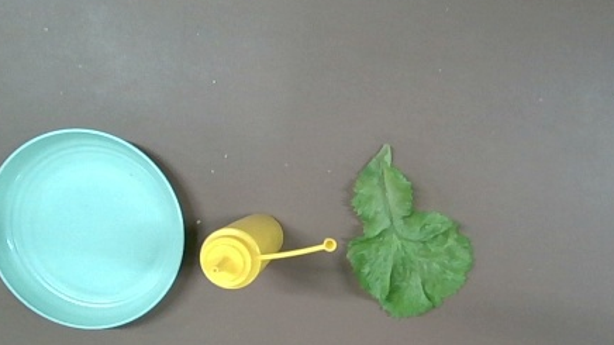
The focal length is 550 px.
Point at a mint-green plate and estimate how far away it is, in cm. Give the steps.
Location: (82, 213)
Edge pixels: (41, 314), (127, 143)
Size in the image = √((127 − 41)² + (314 − 143)²) = 191 px
Real size ≈ 19.6 cm
Distance from the camera = focal length × real size / size in the image = 550 × 19.6 / 191 = 56.4 cm
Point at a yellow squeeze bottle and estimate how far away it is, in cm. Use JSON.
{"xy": [242, 248], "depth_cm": 40.5}
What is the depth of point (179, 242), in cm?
53.4
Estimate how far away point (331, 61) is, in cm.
52.5
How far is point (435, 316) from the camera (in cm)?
56.3
